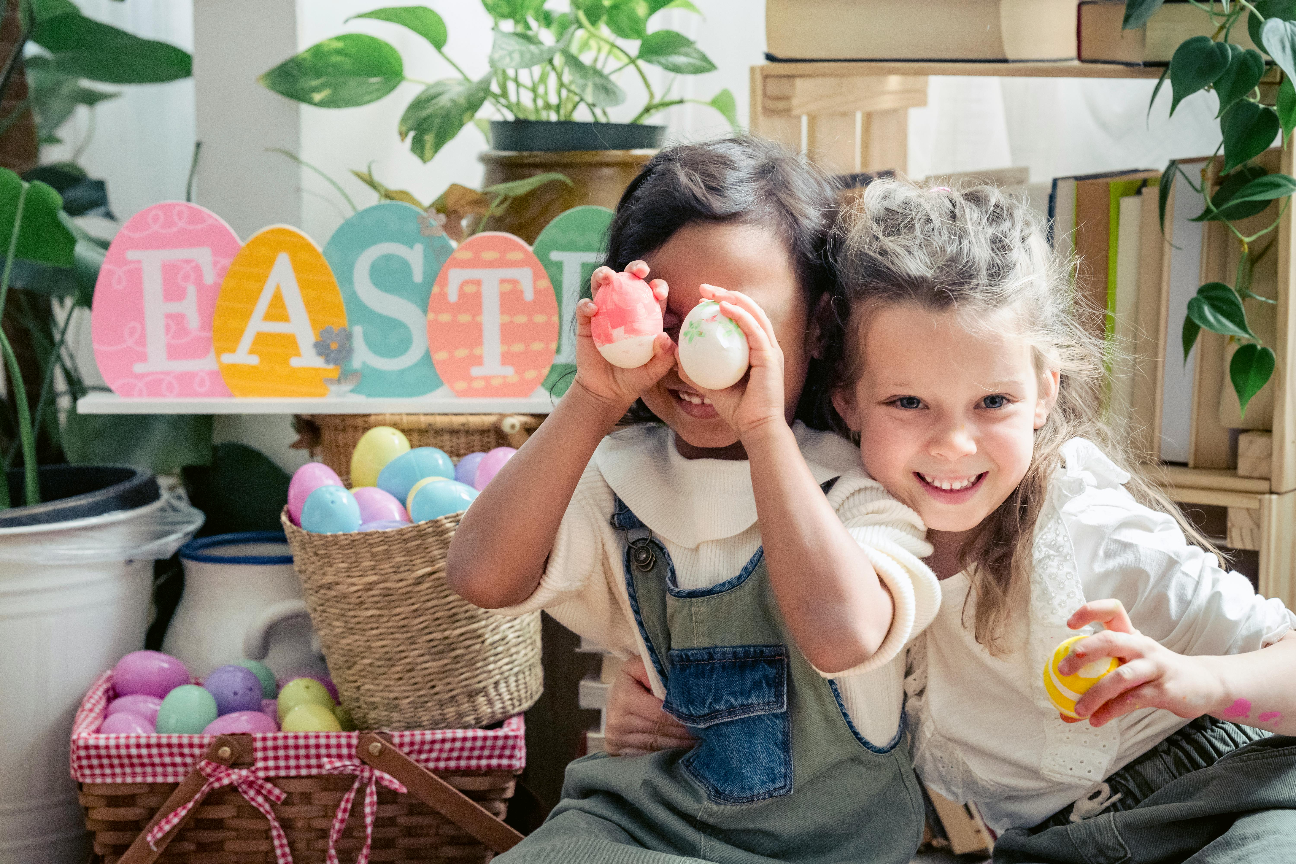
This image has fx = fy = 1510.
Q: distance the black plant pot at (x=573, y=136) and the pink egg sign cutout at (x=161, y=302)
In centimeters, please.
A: 37.6 centimeters.
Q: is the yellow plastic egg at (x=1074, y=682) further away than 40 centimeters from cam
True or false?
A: True.
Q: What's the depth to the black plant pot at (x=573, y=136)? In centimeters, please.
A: 130.9 centimeters.
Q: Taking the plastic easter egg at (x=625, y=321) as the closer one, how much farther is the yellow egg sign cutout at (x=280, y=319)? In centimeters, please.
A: 40.1 centimeters.
